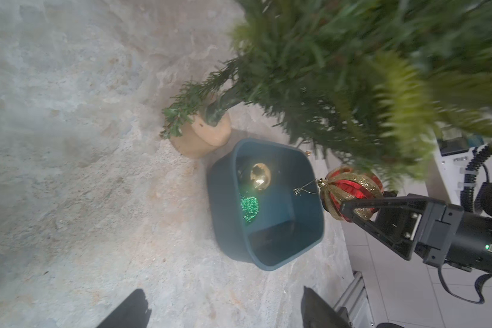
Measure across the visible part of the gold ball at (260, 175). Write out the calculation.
True span ≈ 3.9 cm
Edge pixels: (260, 163), (260, 190)
Span in pixels = 190 − 163 = 27 px
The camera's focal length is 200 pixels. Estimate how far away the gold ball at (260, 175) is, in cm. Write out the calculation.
Distance from the camera = focal length × true span / span in pixels = 200 × 3.9 / 27 = 28.9 cm
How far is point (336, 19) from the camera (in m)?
0.09
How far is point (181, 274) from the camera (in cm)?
22.9
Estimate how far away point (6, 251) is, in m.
0.14
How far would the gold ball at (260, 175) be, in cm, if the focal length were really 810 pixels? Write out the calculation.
Distance from the camera = focal length × true span / span in pixels = 810 × 3.9 / 27 = 117.0 cm
